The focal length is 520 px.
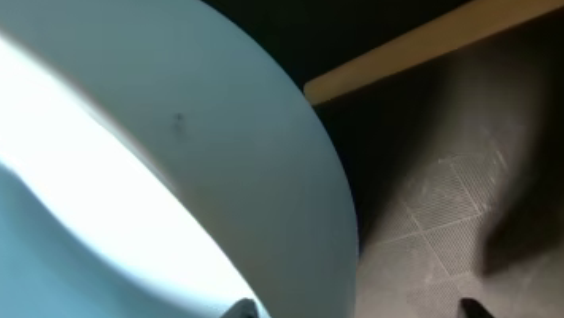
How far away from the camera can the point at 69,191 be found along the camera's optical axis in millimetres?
132

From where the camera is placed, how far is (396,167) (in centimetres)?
9.4

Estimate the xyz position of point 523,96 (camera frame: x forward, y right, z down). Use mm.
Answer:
(77, 38, -10)

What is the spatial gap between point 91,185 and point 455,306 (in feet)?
0.287

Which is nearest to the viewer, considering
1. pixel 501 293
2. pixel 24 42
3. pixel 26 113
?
pixel 24 42

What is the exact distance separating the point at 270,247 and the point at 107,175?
2.79 inches

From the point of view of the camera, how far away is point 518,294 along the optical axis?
0.097 metres

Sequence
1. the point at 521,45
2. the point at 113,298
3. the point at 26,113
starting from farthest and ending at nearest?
the point at 113,298 → the point at 26,113 → the point at 521,45

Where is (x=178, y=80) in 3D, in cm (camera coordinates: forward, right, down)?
(6.7, -1.3, -1.0)

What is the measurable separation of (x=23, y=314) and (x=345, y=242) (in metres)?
0.094

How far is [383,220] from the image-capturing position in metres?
0.102

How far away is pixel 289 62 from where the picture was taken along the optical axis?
9.2 cm

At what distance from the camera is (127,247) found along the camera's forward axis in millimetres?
136

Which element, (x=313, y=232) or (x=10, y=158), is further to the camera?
(x=10, y=158)

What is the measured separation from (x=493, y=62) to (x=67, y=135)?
0.092 meters

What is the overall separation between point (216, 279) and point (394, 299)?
4.4 centimetres

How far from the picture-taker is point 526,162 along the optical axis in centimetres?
8.3

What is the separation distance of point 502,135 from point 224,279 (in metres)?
0.075

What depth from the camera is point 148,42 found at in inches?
2.66

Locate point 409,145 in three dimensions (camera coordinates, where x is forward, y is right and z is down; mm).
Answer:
(91, 23, -2)

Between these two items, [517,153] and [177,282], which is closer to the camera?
[517,153]

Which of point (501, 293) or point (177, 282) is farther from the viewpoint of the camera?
point (177, 282)

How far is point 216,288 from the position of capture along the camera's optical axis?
130mm
